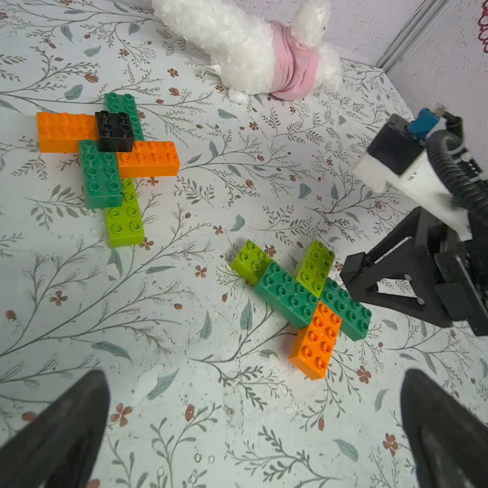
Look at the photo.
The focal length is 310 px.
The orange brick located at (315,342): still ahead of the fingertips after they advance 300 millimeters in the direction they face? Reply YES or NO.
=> NO
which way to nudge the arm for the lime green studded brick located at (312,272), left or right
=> right
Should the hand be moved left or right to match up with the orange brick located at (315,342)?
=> right
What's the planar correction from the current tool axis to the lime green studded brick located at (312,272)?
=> right 60 millimeters; down 125 millimeters
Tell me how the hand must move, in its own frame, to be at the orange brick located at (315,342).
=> right 56 millimeters; down 159 millimeters; forward 154 millimeters
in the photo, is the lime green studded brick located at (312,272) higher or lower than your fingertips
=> higher
